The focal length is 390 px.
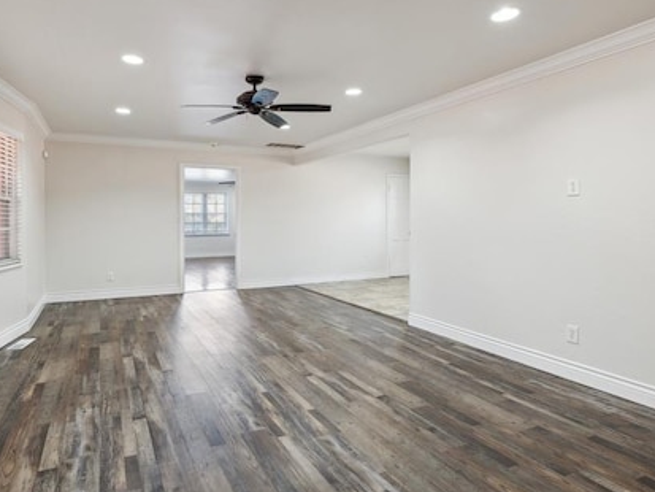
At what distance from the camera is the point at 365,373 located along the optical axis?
10.9 ft

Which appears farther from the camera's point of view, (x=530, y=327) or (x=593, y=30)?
(x=530, y=327)

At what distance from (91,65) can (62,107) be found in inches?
59.7

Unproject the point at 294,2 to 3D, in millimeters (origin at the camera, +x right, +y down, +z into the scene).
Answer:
(-206, -1419, 2201)

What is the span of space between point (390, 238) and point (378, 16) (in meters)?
5.96

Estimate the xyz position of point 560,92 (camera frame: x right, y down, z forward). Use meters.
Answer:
(1.82, -1.23, 3.32)

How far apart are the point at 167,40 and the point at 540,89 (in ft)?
9.85

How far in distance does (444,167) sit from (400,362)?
2.08 metres

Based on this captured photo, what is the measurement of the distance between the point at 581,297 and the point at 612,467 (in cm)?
137

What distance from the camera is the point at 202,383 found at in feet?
9.72

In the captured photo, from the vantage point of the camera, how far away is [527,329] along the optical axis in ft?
12.0

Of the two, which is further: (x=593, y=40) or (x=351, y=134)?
(x=351, y=134)

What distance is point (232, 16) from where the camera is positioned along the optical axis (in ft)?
7.55

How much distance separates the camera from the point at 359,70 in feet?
10.9

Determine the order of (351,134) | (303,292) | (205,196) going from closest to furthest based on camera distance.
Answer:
(351,134)
(303,292)
(205,196)

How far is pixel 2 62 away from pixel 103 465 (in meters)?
3.11

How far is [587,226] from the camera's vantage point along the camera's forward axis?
3227 mm

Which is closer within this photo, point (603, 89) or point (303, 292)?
point (603, 89)

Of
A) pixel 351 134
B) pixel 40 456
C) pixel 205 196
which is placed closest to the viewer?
pixel 40 456

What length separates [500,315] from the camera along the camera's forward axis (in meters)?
3.86

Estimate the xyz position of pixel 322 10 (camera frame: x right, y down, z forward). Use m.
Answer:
(-0.04, -1.43, 2.31)

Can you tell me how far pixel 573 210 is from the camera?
3.31m

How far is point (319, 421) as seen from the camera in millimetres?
2514
